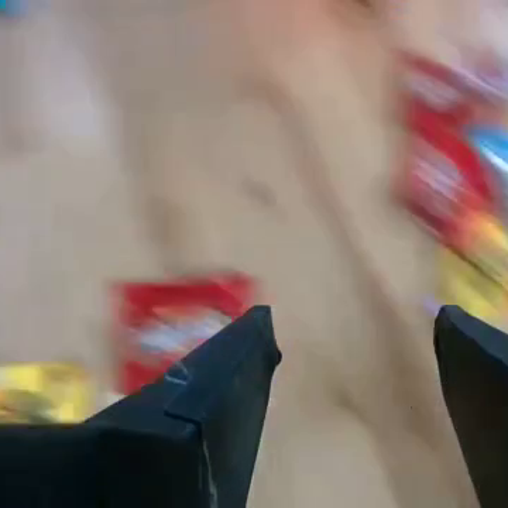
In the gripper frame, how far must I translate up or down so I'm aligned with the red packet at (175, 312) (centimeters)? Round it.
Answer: 8 cm down
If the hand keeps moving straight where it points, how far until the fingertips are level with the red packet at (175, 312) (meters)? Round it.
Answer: 0.16 m
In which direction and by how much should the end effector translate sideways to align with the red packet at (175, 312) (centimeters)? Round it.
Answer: 10 cm to the left
